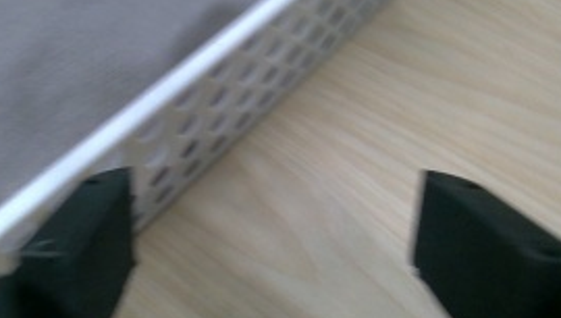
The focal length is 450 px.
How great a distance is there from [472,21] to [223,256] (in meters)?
0.171

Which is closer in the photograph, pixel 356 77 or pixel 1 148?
pixel 1 148

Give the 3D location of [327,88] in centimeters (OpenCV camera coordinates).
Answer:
(2.0, -3.2, 20.8)

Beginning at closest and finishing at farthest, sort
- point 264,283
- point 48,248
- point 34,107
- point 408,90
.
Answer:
point 48,248 < point 264,283 < point 34,107 < point 408,90

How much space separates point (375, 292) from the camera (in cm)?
16.5

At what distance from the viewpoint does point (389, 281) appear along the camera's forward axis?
0.168 m

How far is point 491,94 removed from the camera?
0.704ft

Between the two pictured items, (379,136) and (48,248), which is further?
(379,136)

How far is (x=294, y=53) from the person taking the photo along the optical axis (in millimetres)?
174

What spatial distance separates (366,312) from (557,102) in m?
0.133

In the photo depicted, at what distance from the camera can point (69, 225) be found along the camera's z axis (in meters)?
0.069

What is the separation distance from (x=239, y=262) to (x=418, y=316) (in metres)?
0.065

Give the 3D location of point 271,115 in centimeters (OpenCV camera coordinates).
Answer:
(-0.5, -1.9, 19.9)

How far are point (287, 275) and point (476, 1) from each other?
0.176 metres

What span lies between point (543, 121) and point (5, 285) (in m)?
0.216

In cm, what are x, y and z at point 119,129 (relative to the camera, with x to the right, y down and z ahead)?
(-3.4, -0.6, 9.1)

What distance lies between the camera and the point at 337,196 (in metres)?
0.183

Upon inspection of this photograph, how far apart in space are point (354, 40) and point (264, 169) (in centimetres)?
8.4

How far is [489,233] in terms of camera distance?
0.257ft

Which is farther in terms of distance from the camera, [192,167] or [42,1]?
[42,1]

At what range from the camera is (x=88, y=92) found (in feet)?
0.628

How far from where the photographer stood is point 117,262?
0.079 metres

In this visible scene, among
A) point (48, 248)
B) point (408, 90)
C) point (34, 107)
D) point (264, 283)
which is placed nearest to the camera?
point (48, 248)
